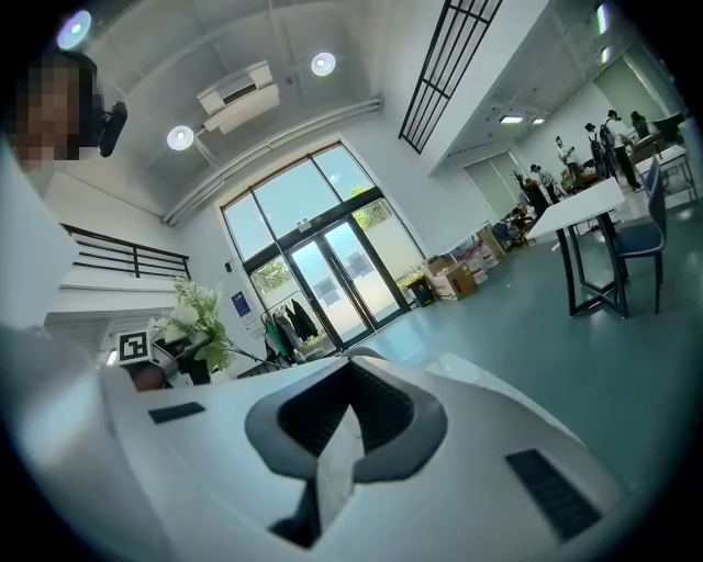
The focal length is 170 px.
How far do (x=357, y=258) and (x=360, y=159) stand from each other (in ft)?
7.97

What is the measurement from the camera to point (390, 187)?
11.209ft

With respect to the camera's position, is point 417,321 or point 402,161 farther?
point 402,161

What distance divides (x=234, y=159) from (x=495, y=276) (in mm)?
5769

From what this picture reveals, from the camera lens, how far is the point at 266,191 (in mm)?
3603

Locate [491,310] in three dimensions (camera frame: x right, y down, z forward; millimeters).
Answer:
(1667, 404, 1617)

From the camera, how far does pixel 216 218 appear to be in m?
3.17

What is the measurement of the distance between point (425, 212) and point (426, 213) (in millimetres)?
35

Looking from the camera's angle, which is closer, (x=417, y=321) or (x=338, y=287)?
(x=417, y=321)

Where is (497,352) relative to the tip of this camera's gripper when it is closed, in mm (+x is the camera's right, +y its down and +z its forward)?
(1218, 588, 941)

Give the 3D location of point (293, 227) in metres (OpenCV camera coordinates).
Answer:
(-1.312, -1.099, 3.539)

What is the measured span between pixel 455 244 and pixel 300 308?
330.7 centimetres

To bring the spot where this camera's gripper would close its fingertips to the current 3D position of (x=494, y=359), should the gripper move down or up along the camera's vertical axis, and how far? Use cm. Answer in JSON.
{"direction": "down", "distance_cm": 61.8}

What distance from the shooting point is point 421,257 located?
3557 mm

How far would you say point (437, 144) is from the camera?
2673 millimetres

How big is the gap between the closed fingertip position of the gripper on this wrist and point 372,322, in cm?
344.2

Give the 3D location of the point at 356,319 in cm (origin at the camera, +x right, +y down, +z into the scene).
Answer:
(9.2, 91.8, 341.1)

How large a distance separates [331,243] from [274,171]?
2463 mm

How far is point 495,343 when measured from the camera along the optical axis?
1149 millimetres

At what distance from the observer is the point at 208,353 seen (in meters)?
0.25

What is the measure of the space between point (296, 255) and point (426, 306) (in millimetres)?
2925

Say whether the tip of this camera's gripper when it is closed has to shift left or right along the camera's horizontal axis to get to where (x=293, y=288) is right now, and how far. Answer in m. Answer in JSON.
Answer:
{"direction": "left", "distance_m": 1.234}

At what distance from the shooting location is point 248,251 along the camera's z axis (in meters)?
3.45

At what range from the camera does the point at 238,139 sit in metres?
3.02
